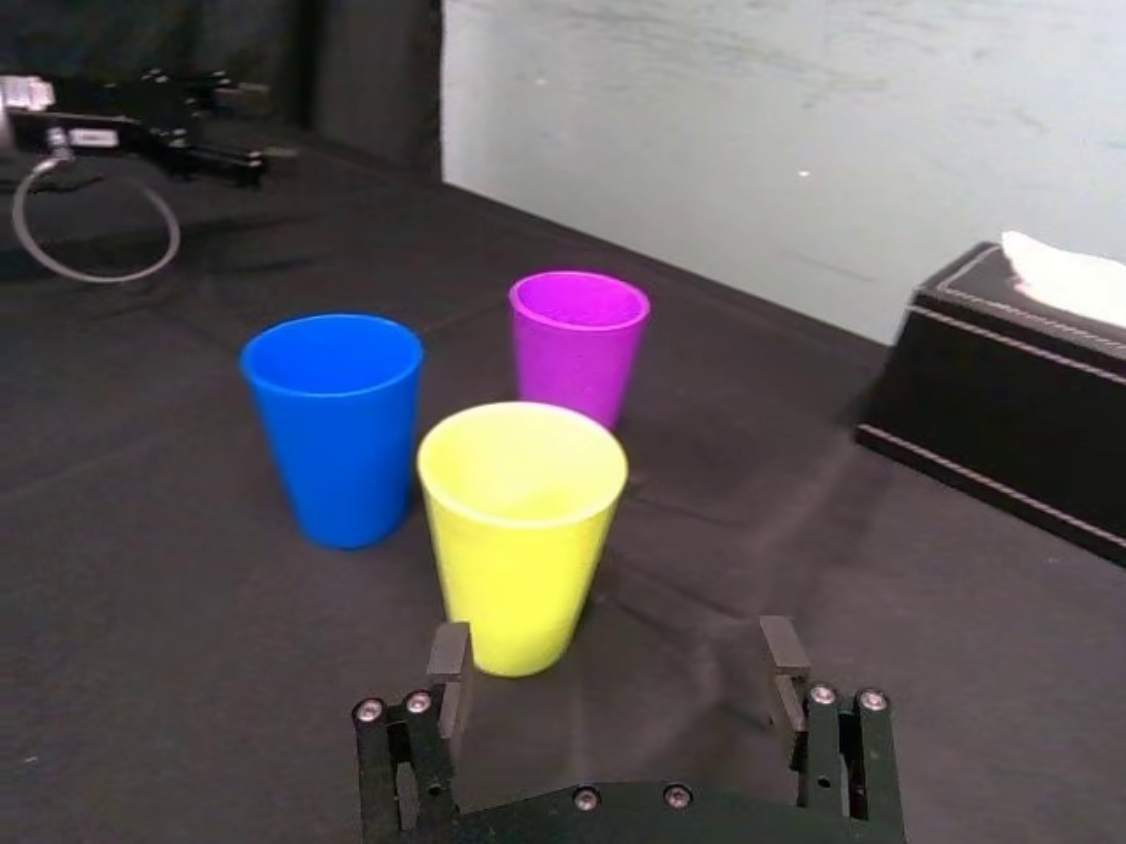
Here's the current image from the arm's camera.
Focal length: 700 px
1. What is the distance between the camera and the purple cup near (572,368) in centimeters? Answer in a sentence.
The depth is 31.0 cm.
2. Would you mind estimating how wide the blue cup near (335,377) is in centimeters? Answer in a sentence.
I'd put it at 5.7 cm.
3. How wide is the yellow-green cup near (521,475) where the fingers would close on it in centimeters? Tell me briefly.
Around 5.7 cm, I'd say.
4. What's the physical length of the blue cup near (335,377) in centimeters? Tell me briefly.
close to 9.2 cm
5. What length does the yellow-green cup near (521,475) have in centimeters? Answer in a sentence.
My estimate is 9.2 cm.
